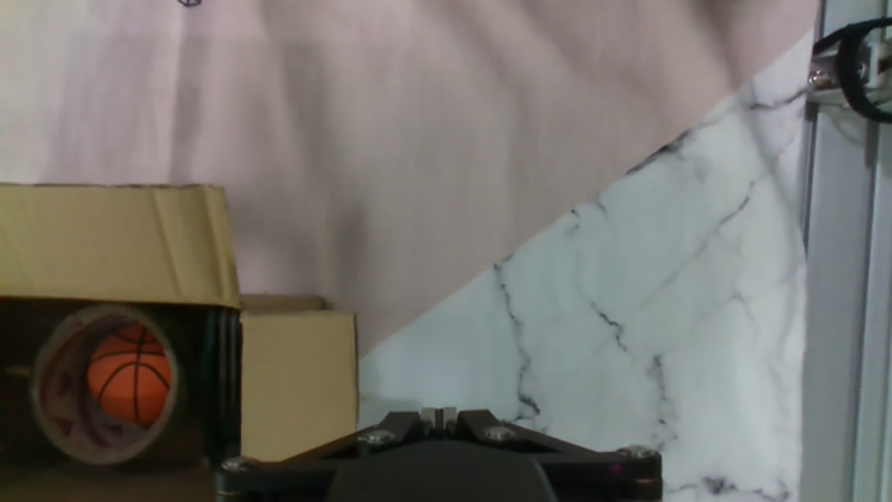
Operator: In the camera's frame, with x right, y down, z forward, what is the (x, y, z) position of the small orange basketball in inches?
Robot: (-7.0, 2.8, 13.8)
